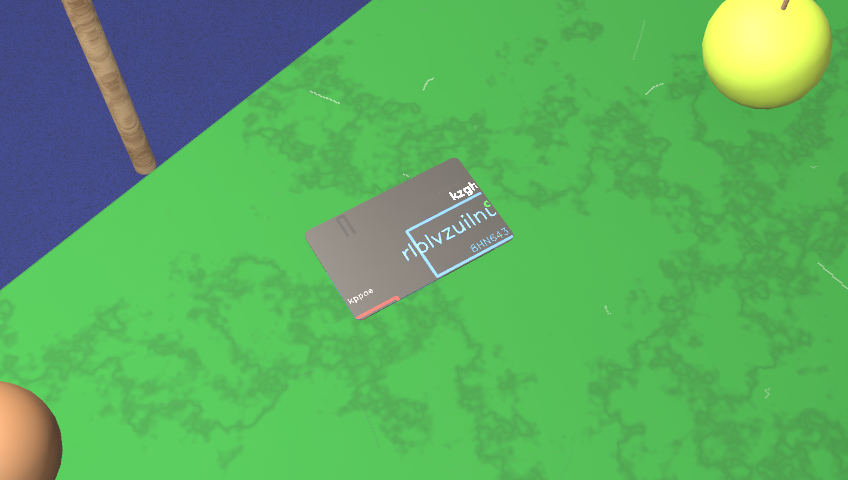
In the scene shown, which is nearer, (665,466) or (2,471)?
(2,471)

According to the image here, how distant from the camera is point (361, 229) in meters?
0.501

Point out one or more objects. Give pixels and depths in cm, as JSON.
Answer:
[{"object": "card", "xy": [407, 237], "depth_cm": 49.8}]

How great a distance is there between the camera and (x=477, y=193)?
51.0 cm

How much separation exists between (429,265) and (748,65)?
0.178 metres

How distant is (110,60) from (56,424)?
31.43 inches

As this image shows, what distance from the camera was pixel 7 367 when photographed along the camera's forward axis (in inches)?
18.39

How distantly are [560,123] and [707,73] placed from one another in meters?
0.077

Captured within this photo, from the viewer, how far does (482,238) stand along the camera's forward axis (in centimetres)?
49.8

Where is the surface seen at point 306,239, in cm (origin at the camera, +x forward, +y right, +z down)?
(49.8, -5.6, 0.0)

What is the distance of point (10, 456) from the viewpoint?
0.397 metres

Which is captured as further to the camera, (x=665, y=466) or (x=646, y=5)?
(x=646, y=5)

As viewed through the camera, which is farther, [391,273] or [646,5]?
[646,5]

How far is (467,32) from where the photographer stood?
22.07 inches

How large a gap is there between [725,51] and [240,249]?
0.250m

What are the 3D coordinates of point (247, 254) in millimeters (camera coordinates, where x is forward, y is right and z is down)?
(495, -83, 7)

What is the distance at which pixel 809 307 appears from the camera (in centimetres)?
48.2

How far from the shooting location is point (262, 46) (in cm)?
143.7
